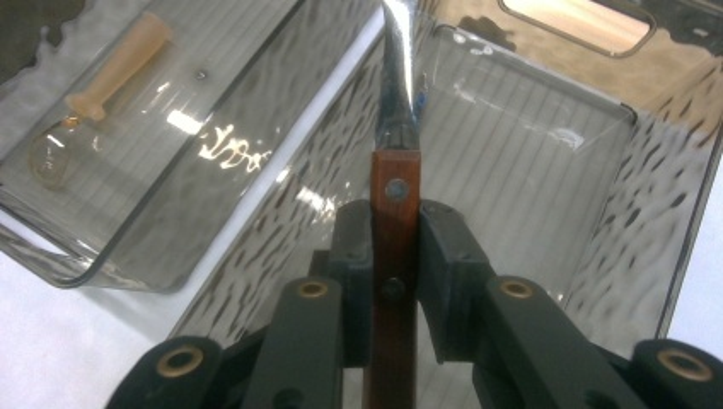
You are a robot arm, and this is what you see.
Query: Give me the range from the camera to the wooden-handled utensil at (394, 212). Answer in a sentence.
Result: Measured from the camera, the wooden-handled utensil at (394, 212) is 83 millimeters away.
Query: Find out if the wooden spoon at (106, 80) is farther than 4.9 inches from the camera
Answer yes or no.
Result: Yes.
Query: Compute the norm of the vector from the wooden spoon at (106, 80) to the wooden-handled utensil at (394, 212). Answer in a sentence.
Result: Taking depth into account, the wooden spoon at (106, 80) and the wooden-handled utensil at (394, 212) are 240 millimeters apart.
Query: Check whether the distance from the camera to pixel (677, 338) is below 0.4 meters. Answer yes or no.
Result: Yes.
